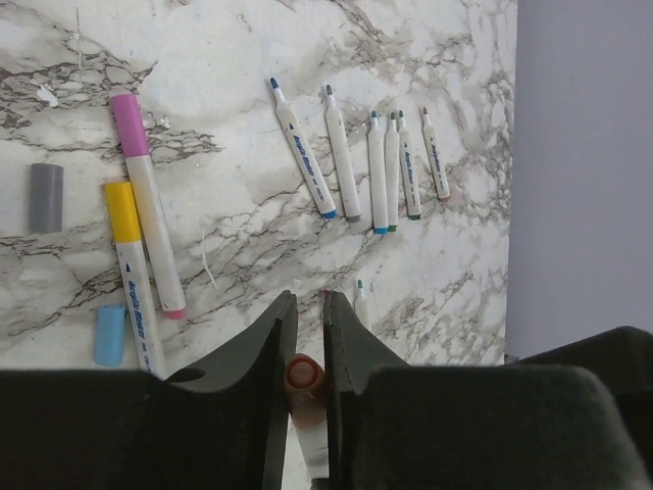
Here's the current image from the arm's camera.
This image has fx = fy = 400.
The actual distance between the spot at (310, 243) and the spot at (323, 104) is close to 10.9 cm.
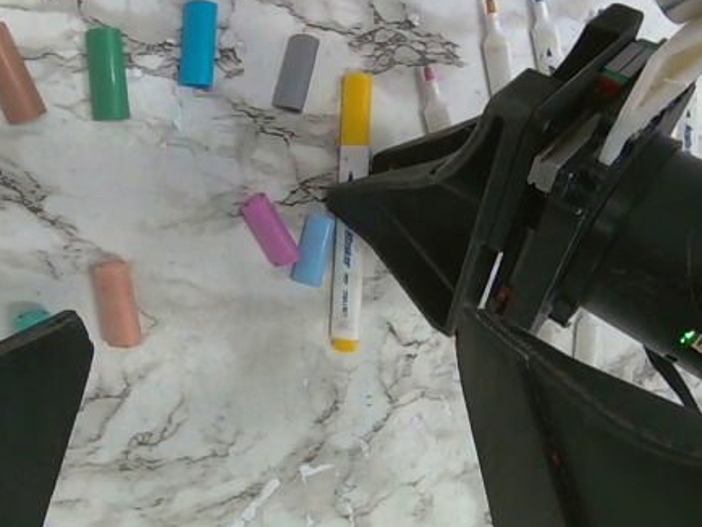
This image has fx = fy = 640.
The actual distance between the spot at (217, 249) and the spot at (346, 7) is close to 11.8 cm.
